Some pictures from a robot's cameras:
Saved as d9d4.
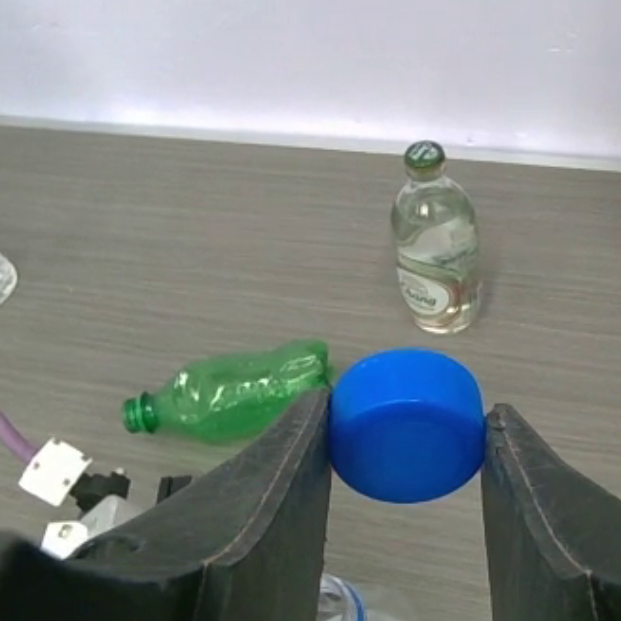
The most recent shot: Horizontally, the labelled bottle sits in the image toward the right.
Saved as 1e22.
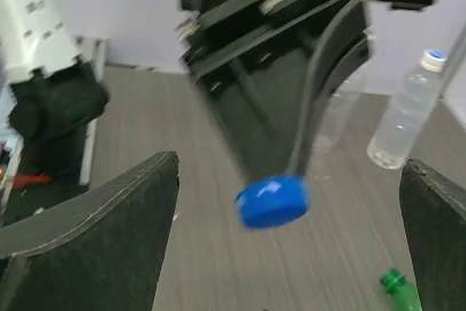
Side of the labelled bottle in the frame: right.
